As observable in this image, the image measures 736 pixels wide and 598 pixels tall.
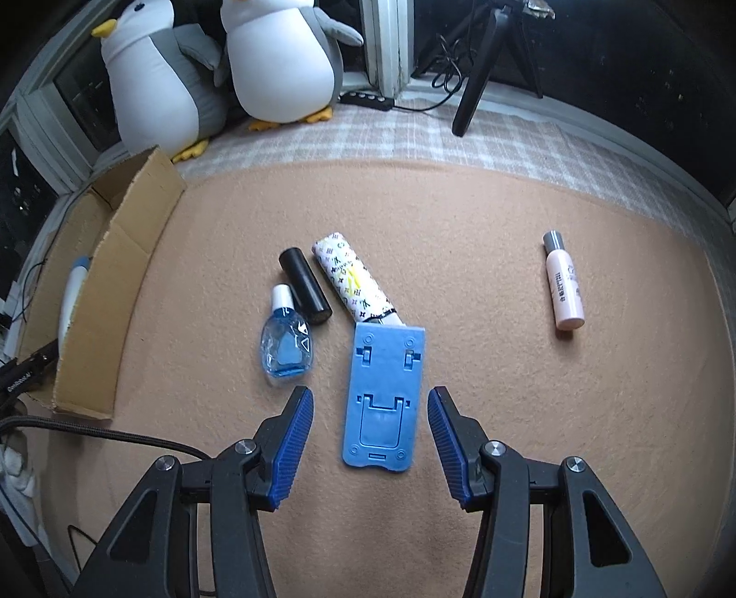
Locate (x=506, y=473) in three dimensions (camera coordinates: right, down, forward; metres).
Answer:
(0.037, 0.042, 0.063)

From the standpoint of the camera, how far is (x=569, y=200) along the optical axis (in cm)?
20.2

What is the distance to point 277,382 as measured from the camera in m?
0.16

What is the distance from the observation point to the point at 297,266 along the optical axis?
0.564ft

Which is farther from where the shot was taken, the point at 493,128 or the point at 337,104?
the point at 337,104

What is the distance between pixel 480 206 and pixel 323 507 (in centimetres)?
23.5

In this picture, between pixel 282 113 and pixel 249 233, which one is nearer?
pixel 249 233

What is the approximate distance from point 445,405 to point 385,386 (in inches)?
1.87

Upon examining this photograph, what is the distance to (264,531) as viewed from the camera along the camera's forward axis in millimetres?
126

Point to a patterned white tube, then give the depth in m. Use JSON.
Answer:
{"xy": [352, 278], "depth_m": 0.170}

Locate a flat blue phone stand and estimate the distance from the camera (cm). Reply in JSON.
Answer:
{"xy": [384, 396], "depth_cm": 14.3}

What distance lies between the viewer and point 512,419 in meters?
0.14

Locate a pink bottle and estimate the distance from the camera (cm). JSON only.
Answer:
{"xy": [564, 288], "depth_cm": 15.1}

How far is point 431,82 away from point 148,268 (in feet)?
1.31

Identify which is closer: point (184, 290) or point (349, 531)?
point (349, 531)

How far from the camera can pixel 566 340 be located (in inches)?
6.17

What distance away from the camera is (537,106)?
260 millimetres

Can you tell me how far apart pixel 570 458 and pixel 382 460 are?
0.317ft

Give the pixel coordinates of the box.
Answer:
(120, 276)

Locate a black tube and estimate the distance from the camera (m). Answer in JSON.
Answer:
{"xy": [305, 285], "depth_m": 0.167}

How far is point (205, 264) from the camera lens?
19.8 centimetres

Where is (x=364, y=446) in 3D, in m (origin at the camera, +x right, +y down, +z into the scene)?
(-0.003, 0.067, 0.139)

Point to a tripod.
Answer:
[479, 74]
